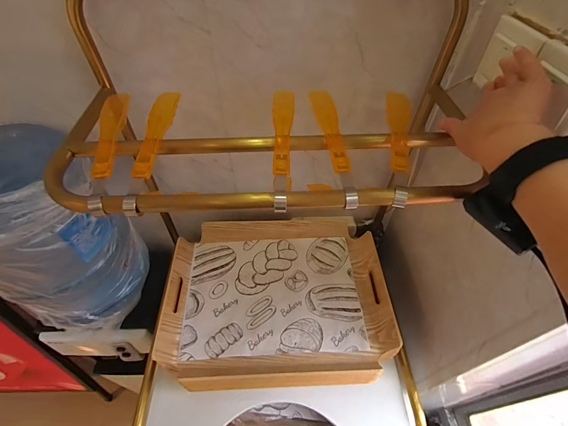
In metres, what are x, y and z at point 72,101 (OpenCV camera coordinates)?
(-0.343, -0.182, 0.484)

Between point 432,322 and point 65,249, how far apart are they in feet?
2.216

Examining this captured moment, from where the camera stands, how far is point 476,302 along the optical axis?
462mm

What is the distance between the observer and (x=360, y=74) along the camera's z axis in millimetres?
504

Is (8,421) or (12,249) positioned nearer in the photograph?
(12,249)

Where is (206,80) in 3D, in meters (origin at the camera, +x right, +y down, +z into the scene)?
(-0.129, -0.220, 0.495)

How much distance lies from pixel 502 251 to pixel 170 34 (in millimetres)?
565

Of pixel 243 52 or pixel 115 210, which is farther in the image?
pixel 243 52

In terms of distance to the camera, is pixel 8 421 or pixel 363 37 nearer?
pixel 363 37

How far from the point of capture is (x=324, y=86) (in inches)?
20.52

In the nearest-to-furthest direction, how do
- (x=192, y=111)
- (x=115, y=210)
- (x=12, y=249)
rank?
(x=115, y=210), (x=12, y=249), (x=192, y=111)

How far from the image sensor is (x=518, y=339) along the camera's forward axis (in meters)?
0.385

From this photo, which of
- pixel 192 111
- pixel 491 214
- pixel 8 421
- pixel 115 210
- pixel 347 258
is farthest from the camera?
pixel 8 421

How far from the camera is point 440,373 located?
0.568 metres

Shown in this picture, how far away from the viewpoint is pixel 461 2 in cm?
39.0

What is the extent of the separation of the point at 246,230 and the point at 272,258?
3.59 inches

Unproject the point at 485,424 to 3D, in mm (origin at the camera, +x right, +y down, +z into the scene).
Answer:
(515, 541, 764)

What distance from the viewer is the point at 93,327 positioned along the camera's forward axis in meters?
0.651

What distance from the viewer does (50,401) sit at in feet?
3.912

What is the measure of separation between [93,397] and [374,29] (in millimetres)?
1549

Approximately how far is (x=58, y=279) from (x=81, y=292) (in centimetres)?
6.1

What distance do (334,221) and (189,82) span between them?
42.1 cm

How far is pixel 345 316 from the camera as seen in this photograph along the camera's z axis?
1.953 feet
